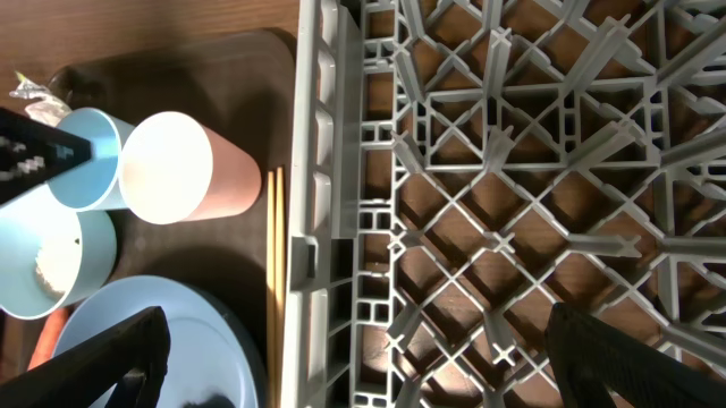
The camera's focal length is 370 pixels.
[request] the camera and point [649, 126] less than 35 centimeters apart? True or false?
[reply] true
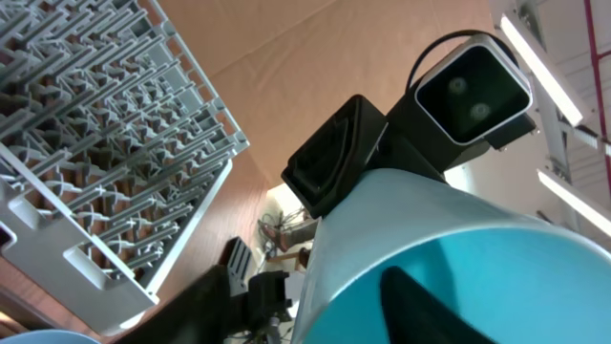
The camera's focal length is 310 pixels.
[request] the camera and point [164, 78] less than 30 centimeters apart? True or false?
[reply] false
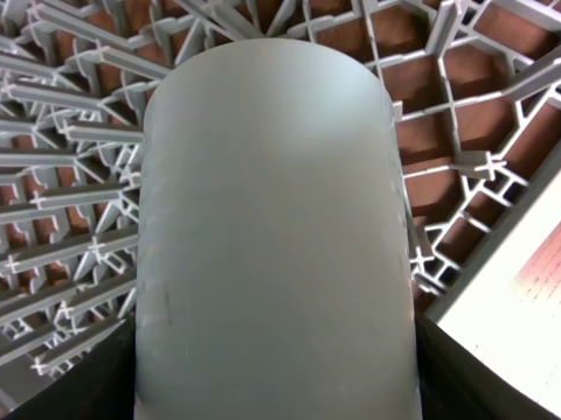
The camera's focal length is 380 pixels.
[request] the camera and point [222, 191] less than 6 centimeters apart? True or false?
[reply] false
